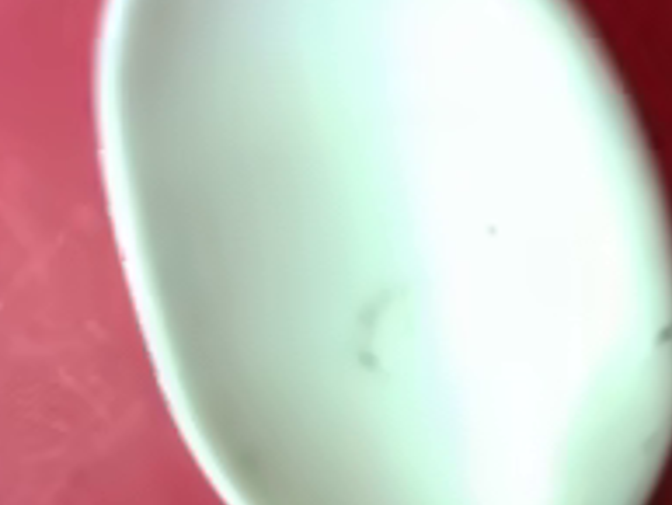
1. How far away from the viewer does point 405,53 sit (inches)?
Point 405,53 has a depth from the camera of 2.7 in.
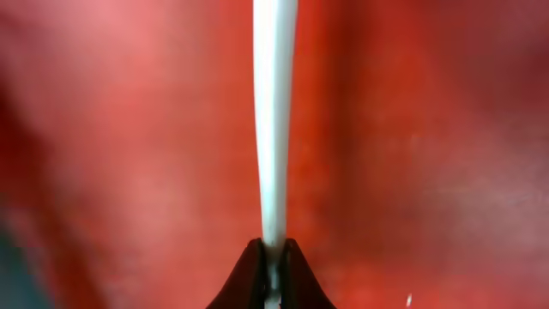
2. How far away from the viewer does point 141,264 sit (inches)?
Point 141,264 has a depth from the camera of 5.9 in.
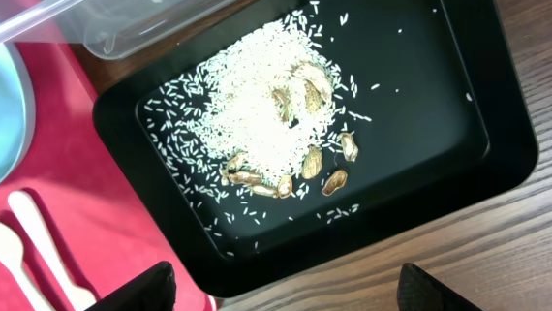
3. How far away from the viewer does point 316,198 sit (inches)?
Point 316,198 has a depth from the camera of 10.3 in.
